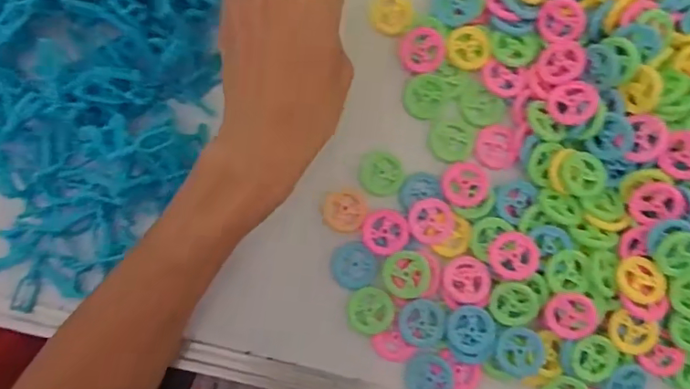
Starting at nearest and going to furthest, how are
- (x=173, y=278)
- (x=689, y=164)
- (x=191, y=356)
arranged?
(x=173, y=278), (x=689, y=164), (x=191, y=356)

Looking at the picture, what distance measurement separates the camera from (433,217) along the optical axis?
35.3 cm

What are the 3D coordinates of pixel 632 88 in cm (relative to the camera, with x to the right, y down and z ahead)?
(18.0, -6.6, 33.9)

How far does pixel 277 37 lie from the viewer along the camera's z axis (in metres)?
0.271

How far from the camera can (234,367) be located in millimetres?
393

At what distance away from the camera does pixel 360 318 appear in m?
0.346

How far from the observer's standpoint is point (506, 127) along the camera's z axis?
36.2 centimetres

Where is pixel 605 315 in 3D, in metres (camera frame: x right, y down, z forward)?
(0.165, 0.077, 0.344)

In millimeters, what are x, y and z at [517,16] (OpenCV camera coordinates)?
(115, -119, 364)

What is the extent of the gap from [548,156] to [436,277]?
0.357 feet

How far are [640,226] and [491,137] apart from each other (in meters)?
0.110

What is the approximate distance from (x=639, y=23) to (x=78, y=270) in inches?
15.22

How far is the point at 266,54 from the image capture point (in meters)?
0.271

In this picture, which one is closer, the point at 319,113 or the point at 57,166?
the point at 319,113

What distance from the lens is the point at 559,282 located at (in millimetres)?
339

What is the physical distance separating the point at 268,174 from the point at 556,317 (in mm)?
202

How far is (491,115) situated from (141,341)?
0.258 metres

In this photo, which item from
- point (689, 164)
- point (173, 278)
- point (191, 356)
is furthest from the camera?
point (191, 356)

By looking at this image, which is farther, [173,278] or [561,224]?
[561,224]

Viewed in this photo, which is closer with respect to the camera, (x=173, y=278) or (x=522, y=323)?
(x=173, y=278)

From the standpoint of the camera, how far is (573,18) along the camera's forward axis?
0.350 metres

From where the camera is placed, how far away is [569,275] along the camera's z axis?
0.338 metres

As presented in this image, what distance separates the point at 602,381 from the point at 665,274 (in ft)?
0.256
